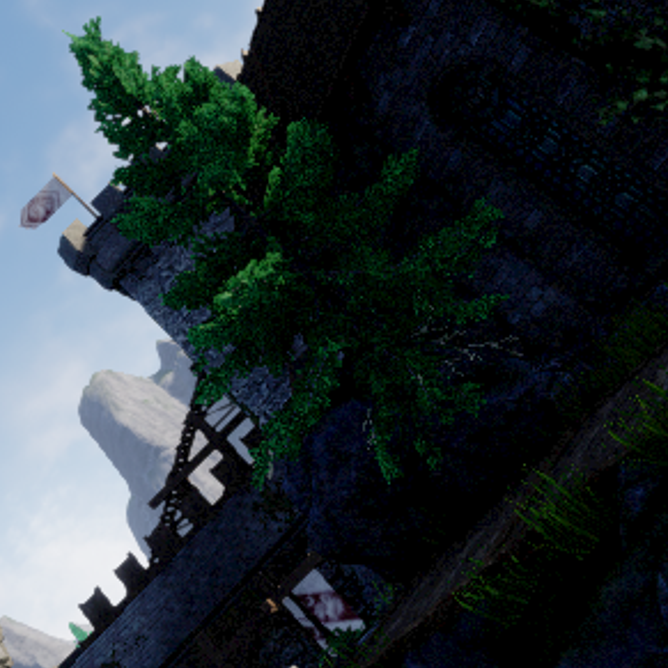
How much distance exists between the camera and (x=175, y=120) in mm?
10261

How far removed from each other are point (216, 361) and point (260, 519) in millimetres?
6853

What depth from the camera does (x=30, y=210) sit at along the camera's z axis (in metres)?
33.8

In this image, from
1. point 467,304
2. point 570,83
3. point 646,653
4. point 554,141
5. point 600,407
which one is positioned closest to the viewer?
point 646,653

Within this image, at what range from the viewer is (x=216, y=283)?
10.9 metres

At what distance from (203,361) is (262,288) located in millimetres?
1239

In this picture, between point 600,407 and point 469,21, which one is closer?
point 600,407

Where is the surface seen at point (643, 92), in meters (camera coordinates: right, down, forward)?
(3.78, -3.06, 9.43)

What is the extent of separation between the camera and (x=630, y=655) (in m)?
4.26

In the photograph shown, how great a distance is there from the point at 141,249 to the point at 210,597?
14.9 metres

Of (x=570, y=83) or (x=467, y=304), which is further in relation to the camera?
(x=570, y=83)

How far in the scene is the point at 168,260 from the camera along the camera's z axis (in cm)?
3141

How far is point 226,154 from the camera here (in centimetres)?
1007

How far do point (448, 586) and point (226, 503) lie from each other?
25.1 metres

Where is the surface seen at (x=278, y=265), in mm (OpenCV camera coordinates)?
(-844, -1024, 10370)

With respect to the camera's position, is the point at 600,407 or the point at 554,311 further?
the point at 554,311

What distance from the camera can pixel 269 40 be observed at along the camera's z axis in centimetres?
1395

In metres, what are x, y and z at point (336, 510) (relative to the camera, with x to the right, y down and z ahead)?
(-0.05, 2.42, 10.69)

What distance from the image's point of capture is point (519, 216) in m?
11.5

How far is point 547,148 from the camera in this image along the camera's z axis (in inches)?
438

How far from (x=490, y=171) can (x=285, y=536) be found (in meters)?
23.1

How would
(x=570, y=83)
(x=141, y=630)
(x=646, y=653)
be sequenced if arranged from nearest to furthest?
(x=646, y=653)
(x=570, y=83)
(x=141, y=630)

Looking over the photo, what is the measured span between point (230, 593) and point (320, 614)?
6127 millimetres
